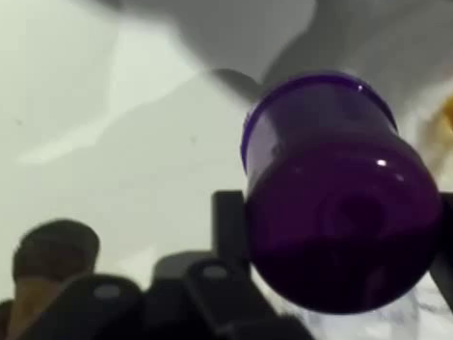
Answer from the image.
Would you mind estimating how wide the purple cup seen at <341, 191> is (cm)? No need to be exact. Reply in plain English.
The purple cup seen at <341, 191>: about 4 cm.
What depth would a depth sensor at the camera report for the purple cup seen at <341, 191> (cm)? No need to be exact. Reply in plain English.
Roughly 15 cm.
